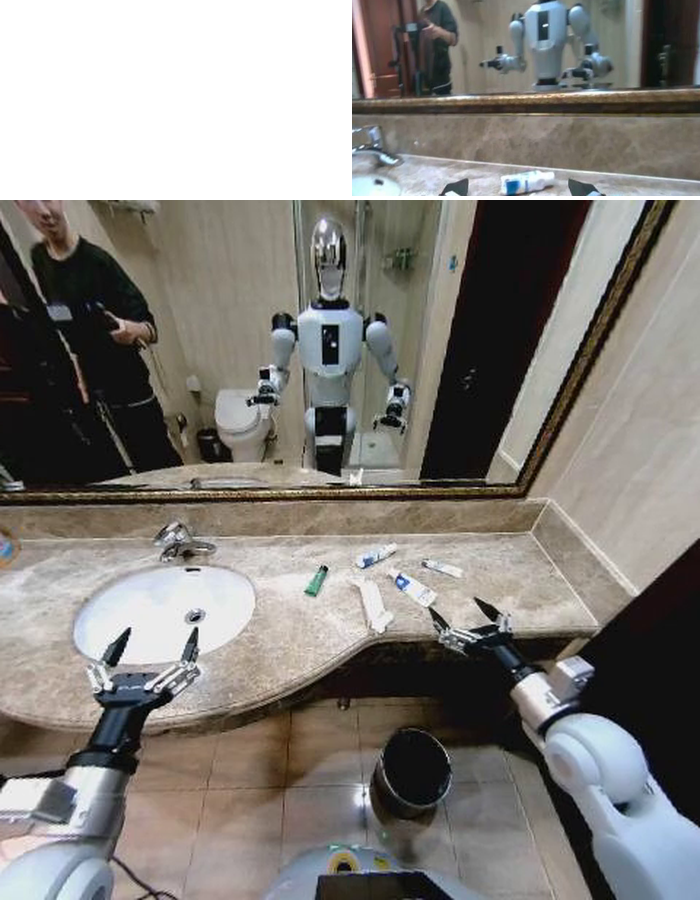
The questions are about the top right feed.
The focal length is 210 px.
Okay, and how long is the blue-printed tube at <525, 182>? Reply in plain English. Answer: It's 5.6 inches long.
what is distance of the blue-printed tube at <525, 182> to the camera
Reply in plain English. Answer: It's roughly 21.1 inches from the lens.
